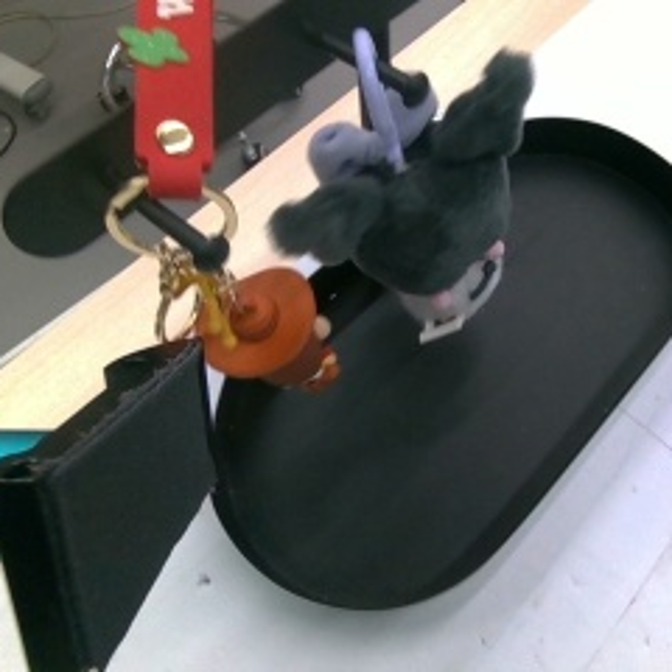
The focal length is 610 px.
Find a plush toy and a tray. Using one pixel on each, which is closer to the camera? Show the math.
Plush toy: at (413, 217), depth ≈ 21.2 cm
Tray: at (387, 471), depth ≈ 29.2 cm
Compare the depths: 21.2 < 29.2
Closer to the camera: plush toy
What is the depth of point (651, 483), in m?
0.291
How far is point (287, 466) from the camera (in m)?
0.293
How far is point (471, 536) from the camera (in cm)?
28.0
